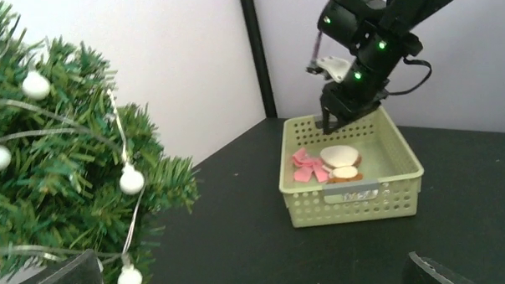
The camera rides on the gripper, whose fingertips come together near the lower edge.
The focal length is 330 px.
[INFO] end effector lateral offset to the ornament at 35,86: 14.0 centimeters to the left
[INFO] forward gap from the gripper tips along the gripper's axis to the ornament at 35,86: 13.3 centimeters
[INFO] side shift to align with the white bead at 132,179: 8.0 centimeters to the left
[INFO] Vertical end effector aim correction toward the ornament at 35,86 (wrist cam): up
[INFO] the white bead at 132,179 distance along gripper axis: 11.6 centimeters
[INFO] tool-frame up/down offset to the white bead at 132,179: 3.3 centimeters down
